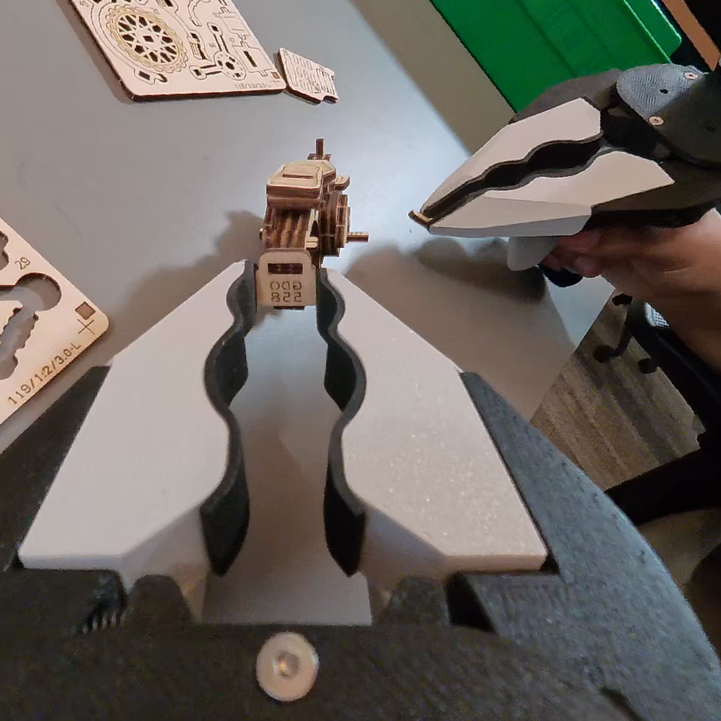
Q: The small wooden model at (302, 219) vs the spot at (540, 107), which is nearer the lens?
Options: the spot at (540, 107) | the small wooden model at (302, 219)
A: the small wooden model at (302, 219)
Q: Estimate the camera's range to the spot at (320, 93).
Options: 257 mm | 138 mm | 480 mm | 895 mm
A: 257 mm
Q: how far away is the spot at (540, 107) from the small wooden model at (302, 219)
Options: 168 mm | 328 mm
A: 168 mm
Q: From the camera, how far is the spot at (398, 159)?
Options: 100 mm | 58 mm | 170 mm | 290 mm
A: 290 mm
Q: Tell me whether the spot at (48, 13) is closer to the camera than the spot at (69, 374).
Options: Yes | No
A: No
Q: Camera distance of the spot at (579, 311)?
Options: 110 mm | 203 mm | 373 mm | 686 mm
A: 373 mm
